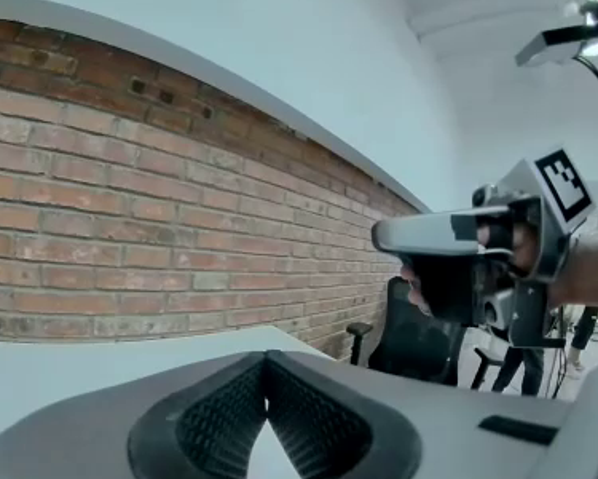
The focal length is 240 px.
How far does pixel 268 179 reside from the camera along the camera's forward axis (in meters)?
0.75

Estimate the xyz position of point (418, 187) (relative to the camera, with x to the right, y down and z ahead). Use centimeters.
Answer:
(76.7, -32.8, 147.0)

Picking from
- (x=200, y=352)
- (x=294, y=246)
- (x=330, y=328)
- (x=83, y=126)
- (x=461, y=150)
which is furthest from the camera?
(x=461, y=150)

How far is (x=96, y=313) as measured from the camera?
415mm

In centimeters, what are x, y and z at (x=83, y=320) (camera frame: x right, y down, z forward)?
(-47.1, 18.1, 39.3)

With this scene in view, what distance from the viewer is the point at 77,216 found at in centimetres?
37.8

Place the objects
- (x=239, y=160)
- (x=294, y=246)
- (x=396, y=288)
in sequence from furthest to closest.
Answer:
1. (x=396, y=288)
2. (x=294, y=246)
3. (x=239, y=160)

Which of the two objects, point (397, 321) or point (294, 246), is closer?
point (294, 246)

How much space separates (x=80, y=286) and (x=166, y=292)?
0.21 m

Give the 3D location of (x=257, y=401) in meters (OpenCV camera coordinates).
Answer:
(-0.017, 0.073, 0.094)

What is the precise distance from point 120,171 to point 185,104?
0.794 feet

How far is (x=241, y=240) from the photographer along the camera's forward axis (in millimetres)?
699

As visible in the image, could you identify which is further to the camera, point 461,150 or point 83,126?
point 461,150

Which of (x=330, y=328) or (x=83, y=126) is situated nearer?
(x=83, y=126)

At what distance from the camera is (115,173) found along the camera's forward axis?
16.93 inches

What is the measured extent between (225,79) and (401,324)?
142.2cm

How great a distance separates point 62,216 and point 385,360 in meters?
1.52

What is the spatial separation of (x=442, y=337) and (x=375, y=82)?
1.35 m

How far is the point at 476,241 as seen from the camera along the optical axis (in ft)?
0.50

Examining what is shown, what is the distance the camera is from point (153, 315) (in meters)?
0.52

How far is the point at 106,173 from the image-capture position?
41.5cm

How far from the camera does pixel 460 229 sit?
157mm

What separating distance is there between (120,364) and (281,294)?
555 mm
